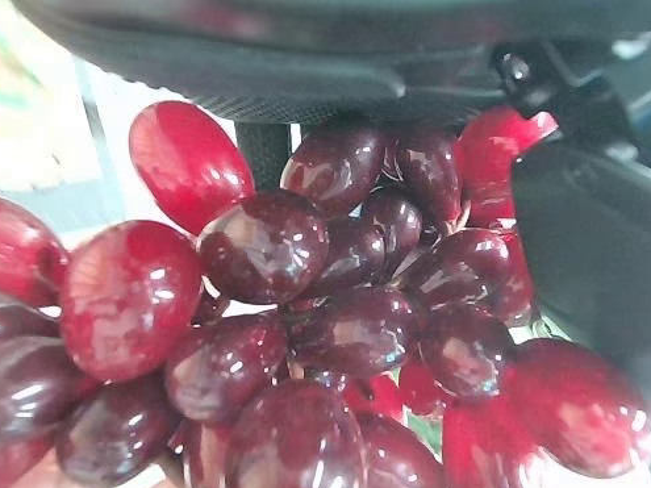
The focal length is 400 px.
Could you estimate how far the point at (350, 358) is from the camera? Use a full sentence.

The depth of the point at (350, 358) is 7.0 cm.

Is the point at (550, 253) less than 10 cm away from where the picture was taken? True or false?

True

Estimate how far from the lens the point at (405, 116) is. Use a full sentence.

From the viewpoint of this photo, the point at (405, 116) is 8.6 cm away.

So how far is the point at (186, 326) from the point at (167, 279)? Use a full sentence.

The vector from the point at (186, 326) to the point at (167, 279) has a length of 0.9 cm.

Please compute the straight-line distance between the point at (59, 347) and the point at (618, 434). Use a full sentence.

The distance from the point at (59, 347) to the point at (618, 434) is 9.0 cm.

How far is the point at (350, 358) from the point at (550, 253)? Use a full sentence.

Taking depth into account, the point at (350, 358) and the point at (550, 253) are 3.7 cm apart.

